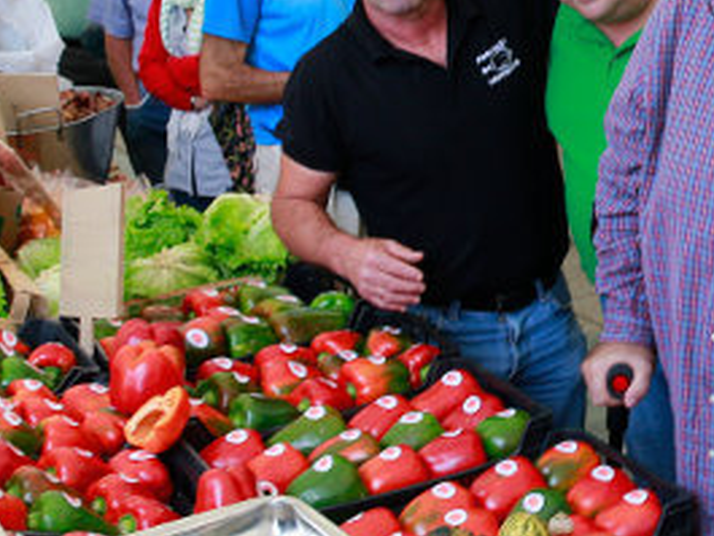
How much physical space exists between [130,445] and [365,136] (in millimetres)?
946

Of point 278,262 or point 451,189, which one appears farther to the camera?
point 278,262

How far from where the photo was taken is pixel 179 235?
179 inches

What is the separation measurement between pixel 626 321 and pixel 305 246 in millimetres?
924

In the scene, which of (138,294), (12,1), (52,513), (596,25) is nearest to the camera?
(52,513)

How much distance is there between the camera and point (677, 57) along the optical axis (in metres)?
2.78

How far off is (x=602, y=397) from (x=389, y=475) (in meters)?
0.48

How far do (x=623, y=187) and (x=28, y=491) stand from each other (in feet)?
4.38

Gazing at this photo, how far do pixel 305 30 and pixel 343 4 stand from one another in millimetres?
147

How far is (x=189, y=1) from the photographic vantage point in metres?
5.61

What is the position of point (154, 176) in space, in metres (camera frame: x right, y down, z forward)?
(-0.89, -0.40, 6.68)

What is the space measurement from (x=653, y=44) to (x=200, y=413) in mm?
1226

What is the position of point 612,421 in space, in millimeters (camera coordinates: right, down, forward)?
(642, 385, 3673)

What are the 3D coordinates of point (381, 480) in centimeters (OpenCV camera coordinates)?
(5, 41, 282)

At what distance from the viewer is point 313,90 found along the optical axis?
3.59 m

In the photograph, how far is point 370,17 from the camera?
353 cm

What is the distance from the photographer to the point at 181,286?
4252mm

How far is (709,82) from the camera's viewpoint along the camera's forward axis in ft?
8.80

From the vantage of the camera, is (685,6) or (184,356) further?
(184,356)

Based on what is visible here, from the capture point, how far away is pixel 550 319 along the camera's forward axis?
372 cm

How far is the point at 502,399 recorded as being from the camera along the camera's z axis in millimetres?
3150

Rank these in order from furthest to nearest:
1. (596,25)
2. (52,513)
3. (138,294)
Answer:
(138,294) → (596,25) → (52,513)
